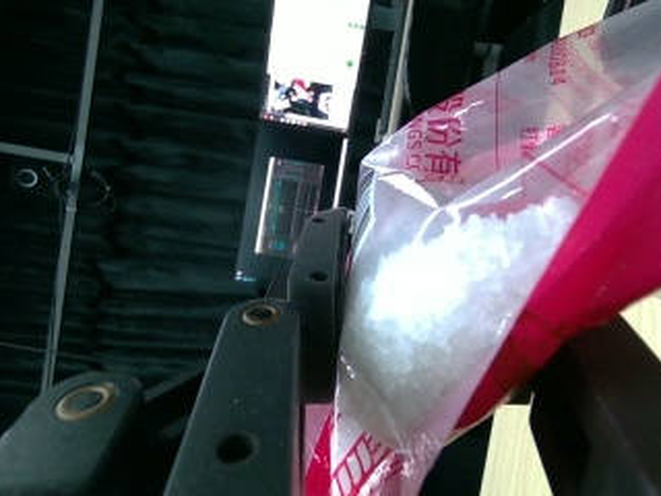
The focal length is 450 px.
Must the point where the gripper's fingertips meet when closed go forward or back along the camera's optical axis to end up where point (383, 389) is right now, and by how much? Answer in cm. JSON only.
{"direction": "back", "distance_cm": 3.3}

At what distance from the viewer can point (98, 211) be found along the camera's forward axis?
85.75 inches

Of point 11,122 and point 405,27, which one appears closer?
point 405,27

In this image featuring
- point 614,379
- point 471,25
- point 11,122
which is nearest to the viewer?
point 614,379

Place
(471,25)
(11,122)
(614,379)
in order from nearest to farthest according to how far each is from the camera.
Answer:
(614,379)
(471,25)
(11,122)

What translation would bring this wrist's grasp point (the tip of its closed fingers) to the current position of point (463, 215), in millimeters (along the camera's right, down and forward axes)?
(1, -7, -41)

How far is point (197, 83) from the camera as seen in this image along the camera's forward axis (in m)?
2.105

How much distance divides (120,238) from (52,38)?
93.2 cm

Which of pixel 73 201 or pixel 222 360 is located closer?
pixel 222 360

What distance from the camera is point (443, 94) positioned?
1.113 m

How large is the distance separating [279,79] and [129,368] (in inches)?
60.50

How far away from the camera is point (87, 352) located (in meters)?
2.245

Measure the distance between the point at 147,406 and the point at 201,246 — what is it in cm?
218.4

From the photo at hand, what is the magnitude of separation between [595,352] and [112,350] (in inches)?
97.36

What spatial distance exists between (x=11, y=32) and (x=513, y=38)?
2136 mm

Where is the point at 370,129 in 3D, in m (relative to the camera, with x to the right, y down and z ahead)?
(0.162, -0.469, 1.763)

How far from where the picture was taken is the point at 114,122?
83.99 inches

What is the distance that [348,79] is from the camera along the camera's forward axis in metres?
1.717

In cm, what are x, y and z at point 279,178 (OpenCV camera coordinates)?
(-19.1, -26.8, 176.5)

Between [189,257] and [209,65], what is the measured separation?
2.921 feet

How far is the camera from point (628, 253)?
5.7 cm

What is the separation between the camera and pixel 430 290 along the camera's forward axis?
7.1 centimetres

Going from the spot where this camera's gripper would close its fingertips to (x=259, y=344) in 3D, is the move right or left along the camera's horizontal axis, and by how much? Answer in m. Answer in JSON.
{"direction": "left", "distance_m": 0.031}

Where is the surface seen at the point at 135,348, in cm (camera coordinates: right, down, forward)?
(-93.0, 48.1, 223.4)

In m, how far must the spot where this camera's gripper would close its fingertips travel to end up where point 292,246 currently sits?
1.672

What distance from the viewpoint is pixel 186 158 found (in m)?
2.139

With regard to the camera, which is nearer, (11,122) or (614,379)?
(614,379)
